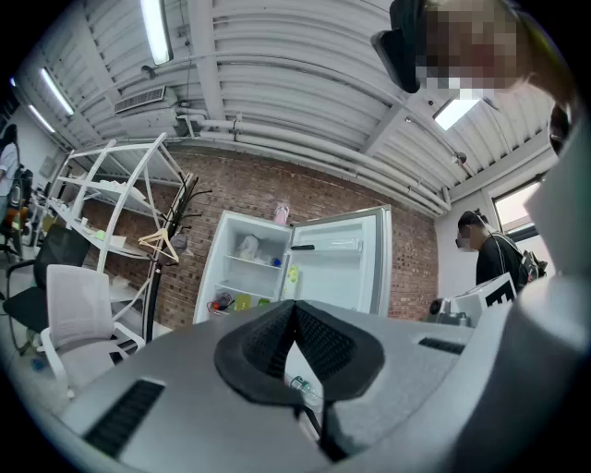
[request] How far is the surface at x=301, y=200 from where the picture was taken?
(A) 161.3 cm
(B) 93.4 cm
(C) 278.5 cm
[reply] A
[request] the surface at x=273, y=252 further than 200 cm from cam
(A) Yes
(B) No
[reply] B
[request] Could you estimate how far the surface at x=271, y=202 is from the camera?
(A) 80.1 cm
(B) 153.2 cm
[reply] B
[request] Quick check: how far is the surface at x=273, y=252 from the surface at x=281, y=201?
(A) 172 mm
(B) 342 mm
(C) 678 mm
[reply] C
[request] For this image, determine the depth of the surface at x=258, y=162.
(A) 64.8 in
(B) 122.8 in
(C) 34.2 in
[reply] A
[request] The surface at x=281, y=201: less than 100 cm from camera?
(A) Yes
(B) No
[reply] B
